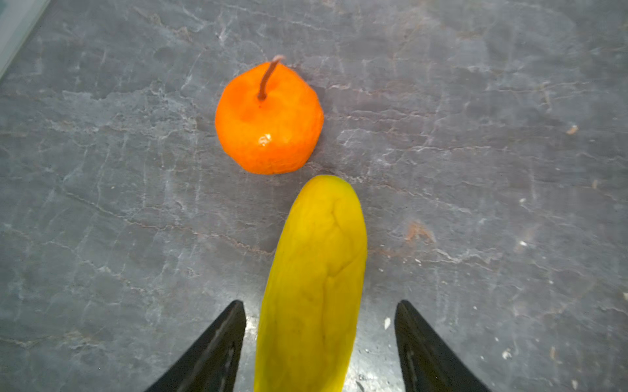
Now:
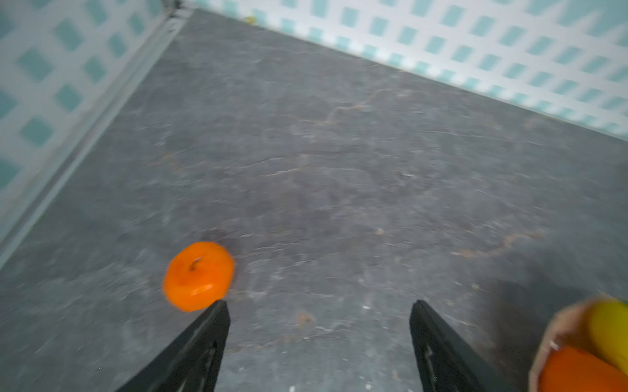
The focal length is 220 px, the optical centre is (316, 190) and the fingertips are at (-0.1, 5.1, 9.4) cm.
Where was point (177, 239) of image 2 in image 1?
[236, 71]
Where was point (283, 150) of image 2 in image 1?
out of view
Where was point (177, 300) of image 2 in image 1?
[235, 149]
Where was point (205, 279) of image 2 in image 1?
[282, 121]
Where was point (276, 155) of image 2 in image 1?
out of view
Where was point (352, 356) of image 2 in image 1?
[486, 306]
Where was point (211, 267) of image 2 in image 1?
[291, 102]
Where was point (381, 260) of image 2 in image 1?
[566, 177]
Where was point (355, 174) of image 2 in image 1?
[543, 18]
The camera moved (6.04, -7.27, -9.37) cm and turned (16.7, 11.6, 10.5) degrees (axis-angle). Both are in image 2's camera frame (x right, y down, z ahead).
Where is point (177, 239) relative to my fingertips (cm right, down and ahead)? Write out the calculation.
In image 1: (236, 71)
Lens distortion: small, but non-square pixels can throw off triangulation
Estimated depth ≈ 25.3 cm
Right of the camera ≈ -16.1 cm
Down from the camera ≈ 5.3 cm
Offset = (right, down, depth) - fingertips = (-16.1, 5.3, 25.3) - (-0.1, 5.1, 9.4) = (-16.0, 0.2, 15.9) cm
Between the fingers? no
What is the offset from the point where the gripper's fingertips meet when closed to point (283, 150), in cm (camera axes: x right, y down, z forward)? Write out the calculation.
In image 1: out of view, so can't triangulate
Estimated depth ≈ 32.7 cm
Right of the camera ≈ -4.9 cm
Down from the camera ≈ -5.6 cm
Offset = (right, down, depth) - fingertips = (-4.9, -5.6, 32.7) - (-0.1, 5.1, 9.4) = (-4.8, -10.7, 23.3) cm
Between the fingers? no
